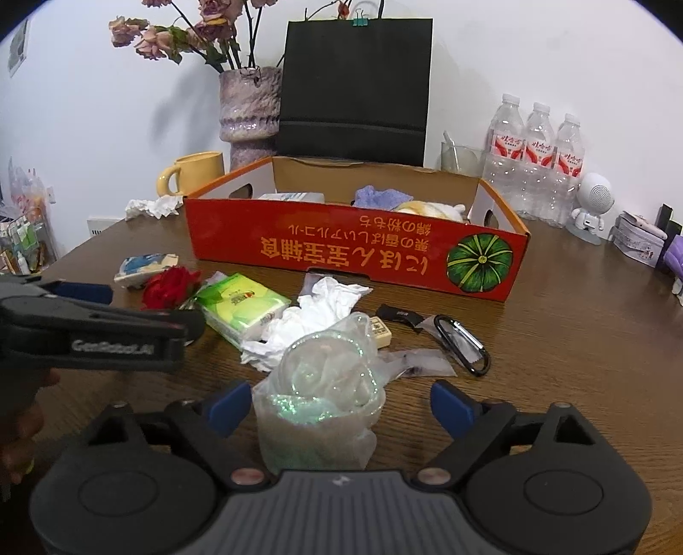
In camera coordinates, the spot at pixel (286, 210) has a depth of 26.2 centimeters.
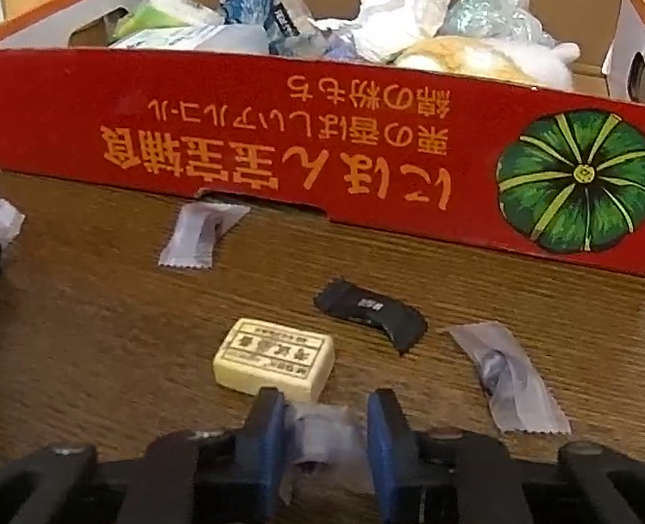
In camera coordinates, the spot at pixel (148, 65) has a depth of 23.9 centimeters.
